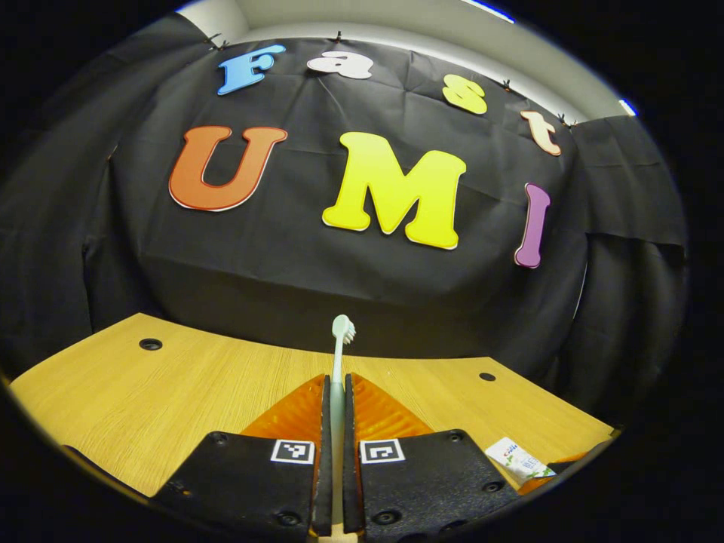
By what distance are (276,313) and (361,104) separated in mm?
685

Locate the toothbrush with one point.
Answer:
[338, 354]

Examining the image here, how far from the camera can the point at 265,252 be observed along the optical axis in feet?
1.653

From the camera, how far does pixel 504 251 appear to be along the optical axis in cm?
60.6

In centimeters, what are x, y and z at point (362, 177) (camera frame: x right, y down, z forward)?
(0.5, -25.8, 54.4)

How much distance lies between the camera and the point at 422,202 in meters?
0.572

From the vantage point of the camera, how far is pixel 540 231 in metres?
0.609

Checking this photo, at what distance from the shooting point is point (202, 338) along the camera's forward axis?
0.438 m

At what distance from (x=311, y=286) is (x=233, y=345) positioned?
23.4cm

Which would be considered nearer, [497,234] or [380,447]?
[380,447]

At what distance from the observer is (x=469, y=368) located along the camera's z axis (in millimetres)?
569

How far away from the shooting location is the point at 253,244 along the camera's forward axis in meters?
0.498

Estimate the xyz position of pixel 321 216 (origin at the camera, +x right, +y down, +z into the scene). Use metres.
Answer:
(-0.091, -0.143, 0.535)

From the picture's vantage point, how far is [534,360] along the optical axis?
0.715 m

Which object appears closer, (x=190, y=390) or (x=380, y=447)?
(x=380, y=447)

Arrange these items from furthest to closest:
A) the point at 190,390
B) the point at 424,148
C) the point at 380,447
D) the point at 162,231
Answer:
the point at 424,148, the point at 162,231, the point at 190,390, the point at 380,447

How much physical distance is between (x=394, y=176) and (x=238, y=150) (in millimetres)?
410

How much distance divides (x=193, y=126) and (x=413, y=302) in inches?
32.89
